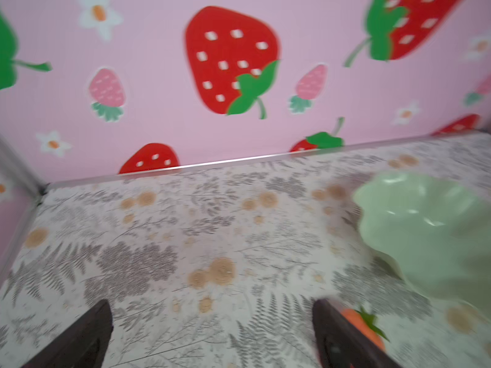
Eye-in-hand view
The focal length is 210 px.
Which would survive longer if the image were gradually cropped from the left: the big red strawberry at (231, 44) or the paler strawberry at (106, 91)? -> the big red strawberry
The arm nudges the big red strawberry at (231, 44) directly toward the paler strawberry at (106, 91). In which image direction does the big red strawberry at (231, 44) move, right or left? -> left
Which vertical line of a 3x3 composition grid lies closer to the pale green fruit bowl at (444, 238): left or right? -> right
